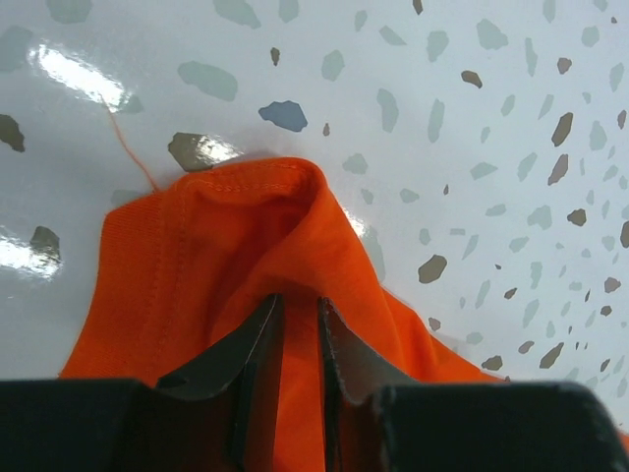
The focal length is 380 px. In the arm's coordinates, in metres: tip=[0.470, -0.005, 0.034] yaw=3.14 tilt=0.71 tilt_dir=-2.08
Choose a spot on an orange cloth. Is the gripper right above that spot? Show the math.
Orange cloth: pixel (195, 253)
Spot straight below the gripper: (299, 302)
Error right in the picture: about -0.037 m
Error up in the picture: about 0.021 m
Picture right, in the arm's axes = (cos(yaw), sin(yaw)) = (cos(3.14), sin(3.14)) = (-1.000, 0.002)
Picture up, in the arm's axes = (-sin(yaw), cos(yaw)) = (-0.002, -1.000)
Move = error right * picture right + error up * picture up = -0.037 * (-1.000, 0.002) + 0.021 * (-0.002, -1.000) = (0.037, -0.021) m
Target = tip + move = (0.470, -0.005) + (0.037, -0.021) = (0.507, -0.026) m
Distance to move = sqrt(0.037^2 + (-0.021)^2) = 0.043 m
Lined up (within 0.02 m)? 0.043 >= 0.02, so no
